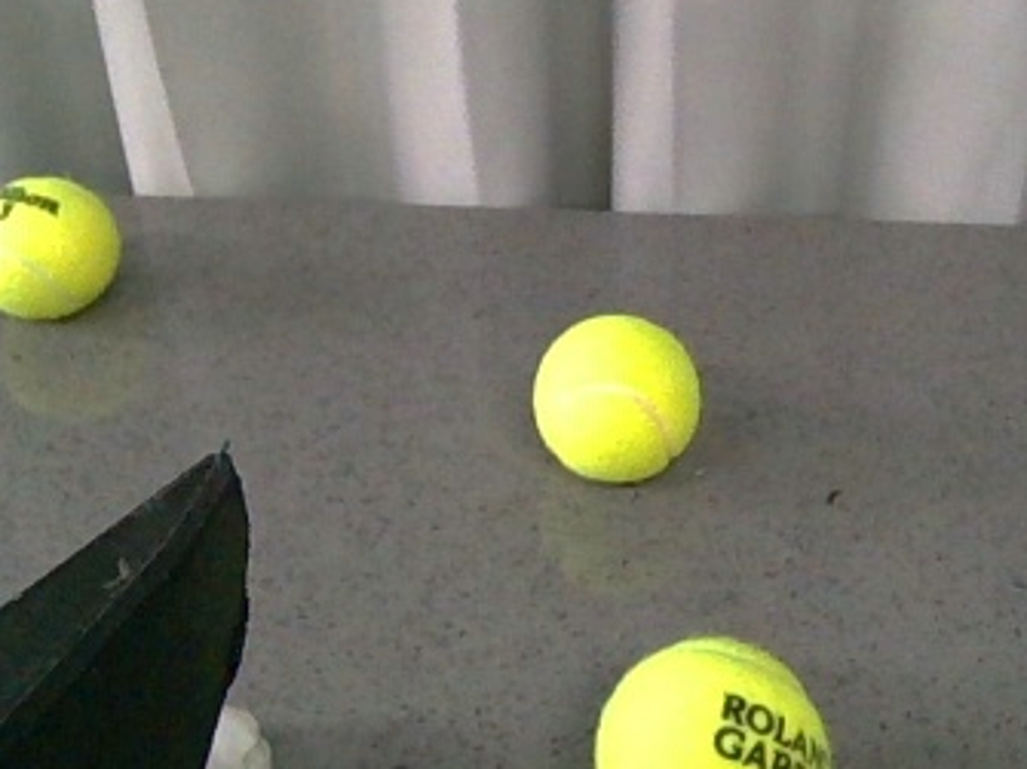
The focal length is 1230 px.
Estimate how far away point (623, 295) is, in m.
0.641
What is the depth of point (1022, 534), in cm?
48.9
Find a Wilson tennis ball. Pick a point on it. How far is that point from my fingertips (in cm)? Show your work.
Where the fingertips would meet: at (732, 497), depth ≈ 10.0 cm
Wilson tennis ball: at (38, 246), depth ≈ 57.6 cm
Ahead = object depth − fingertip depth = 57.6 − 10.0 = 47.6 cm
Right of the fingertips ≈ -29.1 cm
Down from the fingertips ≈ -1.1 cm
Total distance = √(ahead² + right² + down²) = √(47.6² + (-29.1)² + (-1.1)²) = 55.8 cm
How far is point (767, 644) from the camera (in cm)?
44.0
